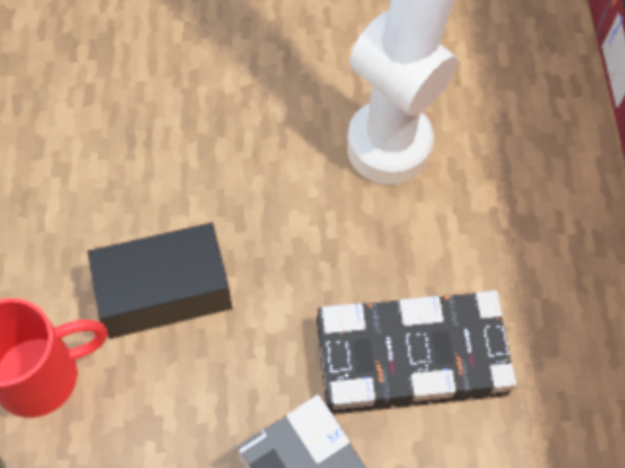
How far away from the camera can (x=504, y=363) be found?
802mm

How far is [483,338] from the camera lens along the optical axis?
0.812 m

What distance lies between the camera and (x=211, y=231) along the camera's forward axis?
83.7cm

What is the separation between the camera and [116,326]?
2.699ft

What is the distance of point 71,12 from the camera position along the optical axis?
3.307 feet

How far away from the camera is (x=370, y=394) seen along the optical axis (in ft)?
2.587

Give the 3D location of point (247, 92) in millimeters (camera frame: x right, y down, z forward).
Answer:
(-68, -148, 967)

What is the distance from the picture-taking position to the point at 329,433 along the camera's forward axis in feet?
2.444

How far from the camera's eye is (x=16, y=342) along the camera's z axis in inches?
32.77

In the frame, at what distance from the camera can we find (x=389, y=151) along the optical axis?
2.932 feet
